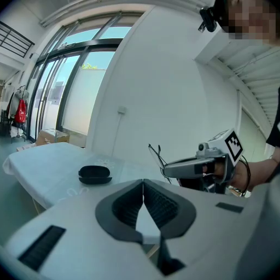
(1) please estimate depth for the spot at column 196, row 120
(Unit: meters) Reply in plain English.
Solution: Looking through the camera, the spot at column 196, row 120 is about 0.931 meters away.
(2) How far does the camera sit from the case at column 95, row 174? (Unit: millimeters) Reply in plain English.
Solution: The camera sees the case at column 95, row 174 at a depth of 417 millimeters.
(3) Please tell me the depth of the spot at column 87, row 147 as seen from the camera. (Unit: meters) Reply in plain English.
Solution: Seen from the camera, the spot at column 87, row 147 lies at a depth of 1.005 meters.
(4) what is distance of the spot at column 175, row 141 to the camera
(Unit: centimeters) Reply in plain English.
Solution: From where the picture was taken, the spot at column 175, row 141 is about 96.6 centimeters away.
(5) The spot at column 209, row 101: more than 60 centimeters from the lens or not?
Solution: yep
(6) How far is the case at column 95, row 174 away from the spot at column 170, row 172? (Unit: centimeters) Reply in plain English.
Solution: A string stretched from the case at column 95, row 174 to the spot at column 170, row 172 would measure 43.3 centimeters.
